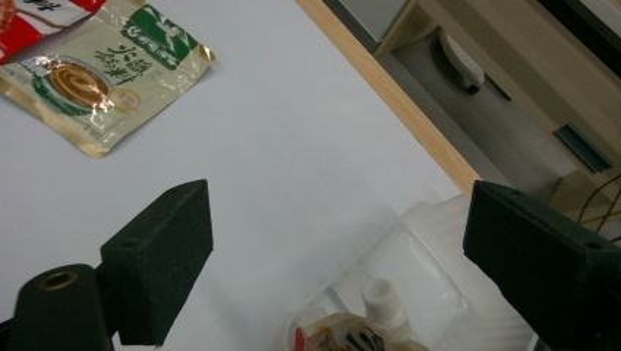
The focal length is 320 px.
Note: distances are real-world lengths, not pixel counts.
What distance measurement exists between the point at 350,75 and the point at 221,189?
277mm

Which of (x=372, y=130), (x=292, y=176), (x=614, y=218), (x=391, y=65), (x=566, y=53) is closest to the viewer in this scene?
(x=292, y=176)

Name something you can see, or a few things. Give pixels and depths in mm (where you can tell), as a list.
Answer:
- cream packet (103, 78): 311 mm
- spouted pouch (371, 325)
- clear plastic container (431, 285)

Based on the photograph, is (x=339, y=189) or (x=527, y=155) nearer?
(x=339, y=189)

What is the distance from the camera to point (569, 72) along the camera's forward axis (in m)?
1.103

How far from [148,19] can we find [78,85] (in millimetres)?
118

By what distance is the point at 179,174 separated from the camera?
1.020ft

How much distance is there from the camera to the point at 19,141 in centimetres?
27.1

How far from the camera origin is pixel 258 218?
320 millimetres

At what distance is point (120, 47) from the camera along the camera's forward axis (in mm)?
345

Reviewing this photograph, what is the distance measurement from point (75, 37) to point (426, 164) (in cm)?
45.1

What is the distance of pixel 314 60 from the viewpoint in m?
0.467

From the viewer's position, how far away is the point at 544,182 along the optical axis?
1640 mm

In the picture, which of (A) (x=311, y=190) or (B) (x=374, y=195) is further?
(B) (x=374, y=195)

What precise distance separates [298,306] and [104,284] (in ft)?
0.835

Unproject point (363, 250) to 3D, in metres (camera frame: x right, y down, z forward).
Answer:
(0.059, 0.083, 0.349)

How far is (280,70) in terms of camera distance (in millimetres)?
431

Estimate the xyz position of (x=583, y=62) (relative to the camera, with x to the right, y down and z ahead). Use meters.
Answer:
(0.920, -0.380, 1.062)
